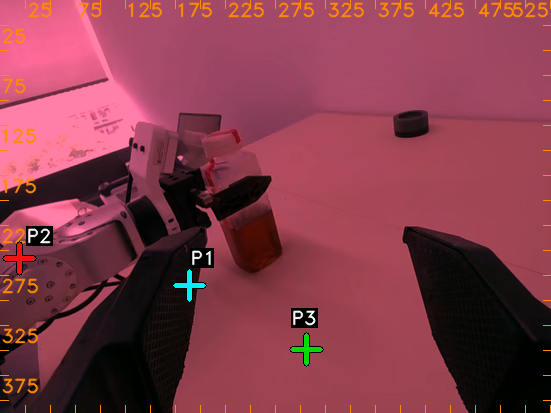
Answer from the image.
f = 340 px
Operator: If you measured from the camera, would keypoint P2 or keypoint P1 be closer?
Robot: keypoint P1
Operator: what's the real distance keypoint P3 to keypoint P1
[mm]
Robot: 229
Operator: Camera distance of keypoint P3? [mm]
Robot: 283
